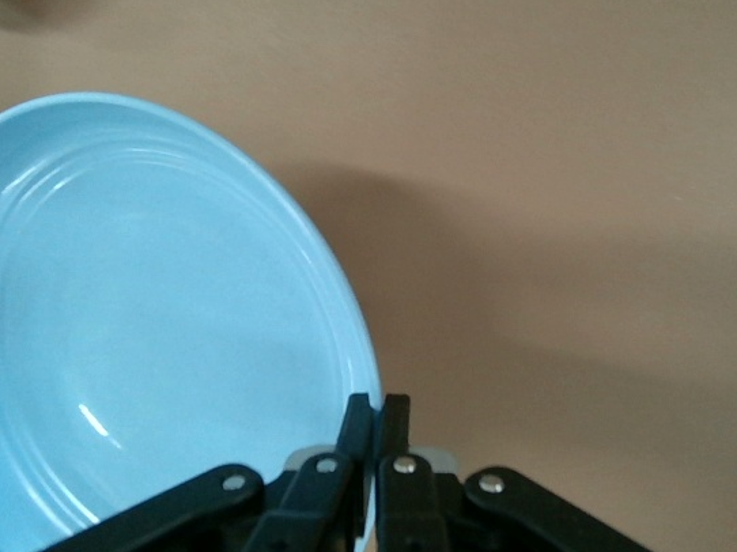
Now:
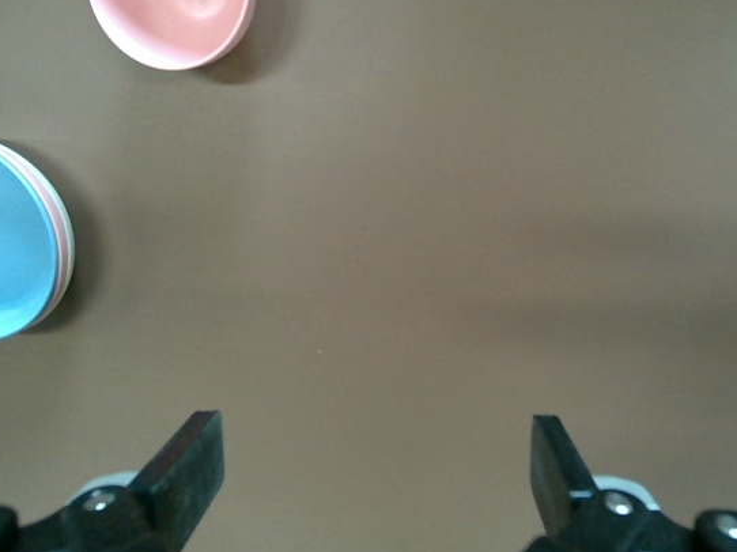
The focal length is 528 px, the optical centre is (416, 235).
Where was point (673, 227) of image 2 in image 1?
[658, 392]
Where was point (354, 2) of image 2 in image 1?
out of view
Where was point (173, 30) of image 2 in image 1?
out of view
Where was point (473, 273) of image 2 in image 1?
hidden
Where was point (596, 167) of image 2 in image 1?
[548, 271]
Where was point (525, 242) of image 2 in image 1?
[416, 364]
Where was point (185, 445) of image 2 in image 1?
on the gripper
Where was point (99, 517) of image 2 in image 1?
on the gripper
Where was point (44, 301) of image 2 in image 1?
out of view
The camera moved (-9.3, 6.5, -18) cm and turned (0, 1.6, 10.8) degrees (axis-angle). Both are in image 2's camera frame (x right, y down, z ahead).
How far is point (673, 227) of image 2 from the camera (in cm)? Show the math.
Match in image 1: (658, 392)
Lens distortion: small
Without the rotation = (658, 392) rotated by (0, -1.6, -10.8) degrees = (665, 344)
Disparity in y = 344 - 227 = 117 px
Pixels from centre = 344 - 235 = 109 px
Depth = (focal length * move down - pixels from centre * move ahead) / disparity = (528 * 6.5 - 109 * (-18)) / 117 = (3432 - (-1962)) / 117 = 5394 / 117 = 46.1 cm
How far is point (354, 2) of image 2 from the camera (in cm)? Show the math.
Match in image 1: out of view, so can't triangulate
Estimated depth ~ 44.8 cm
